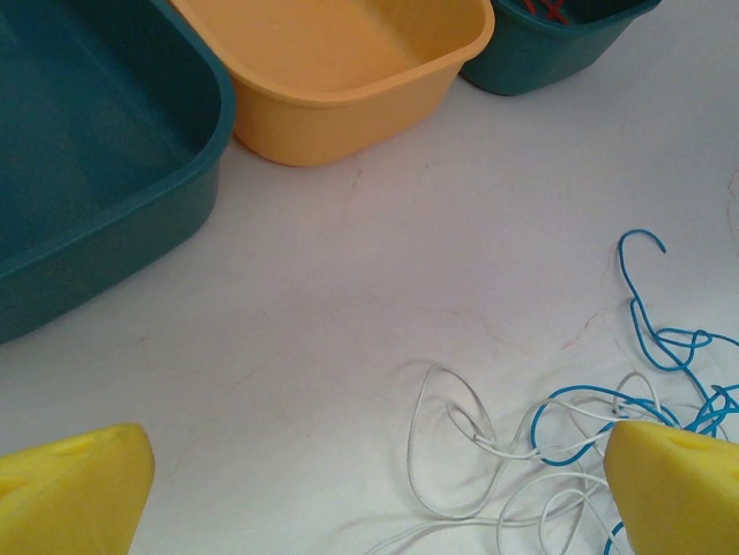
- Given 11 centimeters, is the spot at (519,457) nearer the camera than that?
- no
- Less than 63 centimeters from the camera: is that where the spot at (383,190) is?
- yes
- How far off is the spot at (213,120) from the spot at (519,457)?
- They're about 19.5 centimeters apart.
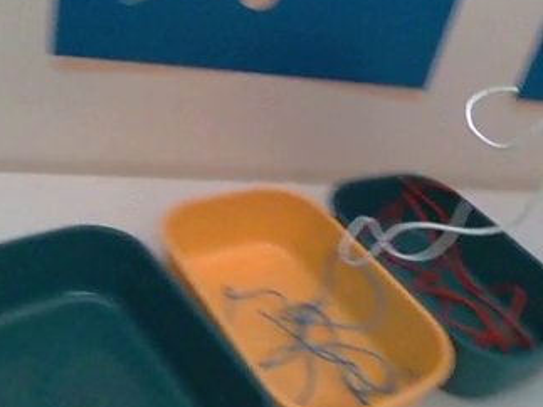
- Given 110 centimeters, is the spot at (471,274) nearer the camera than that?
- yes
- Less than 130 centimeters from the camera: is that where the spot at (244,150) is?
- yes
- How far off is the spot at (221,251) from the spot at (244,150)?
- They're about 15.6 centimeters apart.
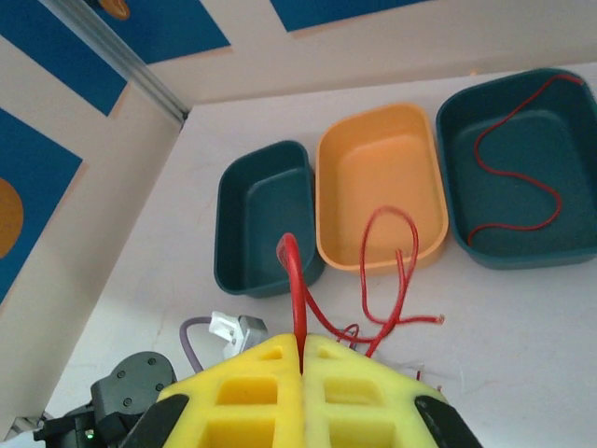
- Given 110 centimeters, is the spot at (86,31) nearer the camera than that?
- yes
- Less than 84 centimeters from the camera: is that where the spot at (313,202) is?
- yes
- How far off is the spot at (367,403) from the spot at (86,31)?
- They're about 88.0 centimeters apart.
